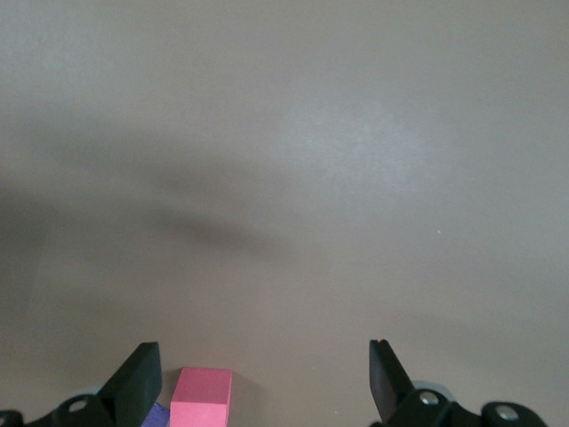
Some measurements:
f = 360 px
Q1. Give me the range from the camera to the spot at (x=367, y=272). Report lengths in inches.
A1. 16.1 inches.

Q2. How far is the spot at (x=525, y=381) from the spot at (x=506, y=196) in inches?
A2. 9.4 inches.

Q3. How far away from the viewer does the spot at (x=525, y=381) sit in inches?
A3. 17.3 inches.

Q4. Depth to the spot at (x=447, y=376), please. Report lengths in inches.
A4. 17.1 inches.

